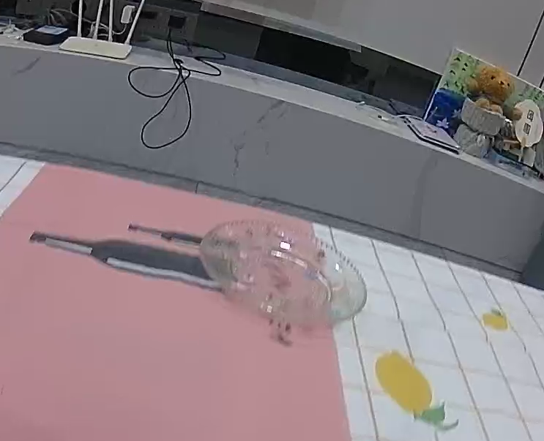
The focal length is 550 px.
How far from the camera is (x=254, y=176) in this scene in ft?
5.07

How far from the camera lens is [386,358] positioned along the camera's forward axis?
40.9 cm

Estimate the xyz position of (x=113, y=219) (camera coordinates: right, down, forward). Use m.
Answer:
(-0.140, -0.004, 0.473)

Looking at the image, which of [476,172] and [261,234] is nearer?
[261,234]

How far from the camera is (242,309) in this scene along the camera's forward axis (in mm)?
409

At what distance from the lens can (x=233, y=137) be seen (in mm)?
1491

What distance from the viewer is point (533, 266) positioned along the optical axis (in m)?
1.61

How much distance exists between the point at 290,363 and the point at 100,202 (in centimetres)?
24.2

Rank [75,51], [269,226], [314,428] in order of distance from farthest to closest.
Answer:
[75,51] → [269,226] → [314,428]

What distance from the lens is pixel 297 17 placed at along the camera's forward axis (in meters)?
1.59

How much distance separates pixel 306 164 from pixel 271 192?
0.428ft

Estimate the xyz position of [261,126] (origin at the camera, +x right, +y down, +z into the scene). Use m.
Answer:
(-0.027, -0.258, 1.484)

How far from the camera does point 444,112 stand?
170.2cm

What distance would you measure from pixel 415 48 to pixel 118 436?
1.61m

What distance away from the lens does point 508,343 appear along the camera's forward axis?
0.49 metres

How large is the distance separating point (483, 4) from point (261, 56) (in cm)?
72.9

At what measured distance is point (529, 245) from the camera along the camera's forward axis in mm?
1650

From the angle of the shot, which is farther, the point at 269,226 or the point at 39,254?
the point at 269,226

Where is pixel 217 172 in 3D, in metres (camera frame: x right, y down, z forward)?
(-0.153, -0.138, 1.532)

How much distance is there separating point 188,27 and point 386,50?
605 millimetres

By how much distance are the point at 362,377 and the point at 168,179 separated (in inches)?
47.50

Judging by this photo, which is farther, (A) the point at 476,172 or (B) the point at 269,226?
(A) the point at 476,172

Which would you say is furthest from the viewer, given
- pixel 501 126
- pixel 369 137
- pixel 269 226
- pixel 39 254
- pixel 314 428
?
pixel 501 126
